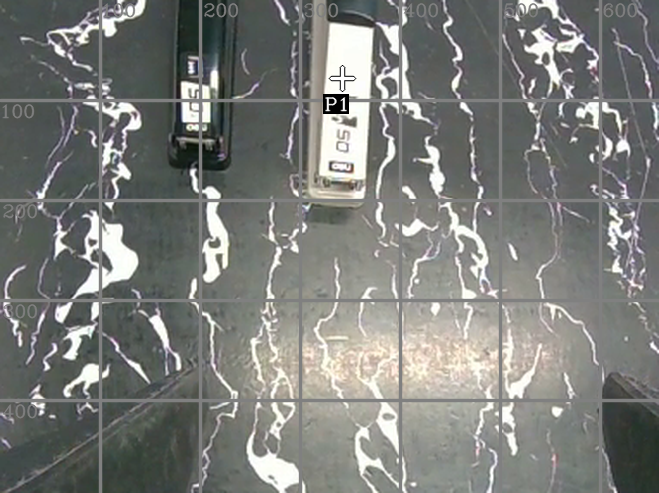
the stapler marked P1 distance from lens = 348 millimeters
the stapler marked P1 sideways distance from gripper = left by 35 millimeters
